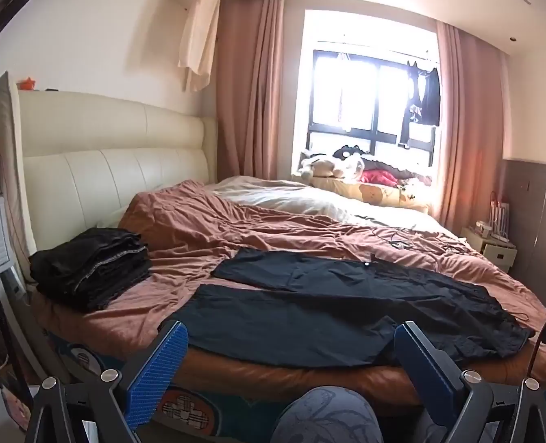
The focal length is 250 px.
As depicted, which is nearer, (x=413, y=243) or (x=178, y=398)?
(x=178, y=398)

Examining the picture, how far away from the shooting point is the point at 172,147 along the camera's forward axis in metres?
1.446

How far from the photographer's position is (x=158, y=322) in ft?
1.451

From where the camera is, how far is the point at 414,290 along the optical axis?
0.631 m

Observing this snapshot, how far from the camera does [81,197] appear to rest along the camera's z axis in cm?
73.8

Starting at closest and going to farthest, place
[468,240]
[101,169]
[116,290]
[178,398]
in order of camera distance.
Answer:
1. [178,398]
2. [116,290]
3. [101,169]
4. [468,240]

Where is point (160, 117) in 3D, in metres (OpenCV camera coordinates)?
(-0.653, -0.614, 1.260)

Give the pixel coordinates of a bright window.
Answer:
(372, 102)

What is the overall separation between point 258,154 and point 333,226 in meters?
0.953

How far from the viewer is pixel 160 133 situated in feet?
4.202

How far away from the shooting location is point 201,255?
82.3 centimetres

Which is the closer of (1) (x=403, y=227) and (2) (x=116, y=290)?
(2) (x=116, y=290)

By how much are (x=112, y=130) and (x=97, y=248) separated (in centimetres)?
73.4

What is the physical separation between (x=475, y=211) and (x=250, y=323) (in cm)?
210.7

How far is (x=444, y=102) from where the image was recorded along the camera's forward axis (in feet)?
4.876

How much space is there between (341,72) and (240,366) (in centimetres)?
273.9

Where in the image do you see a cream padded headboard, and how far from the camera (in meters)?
(112, 163), 0.909 meters

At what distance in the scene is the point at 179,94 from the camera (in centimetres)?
147.5

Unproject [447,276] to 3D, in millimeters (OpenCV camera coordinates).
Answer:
(613, 180, 710)
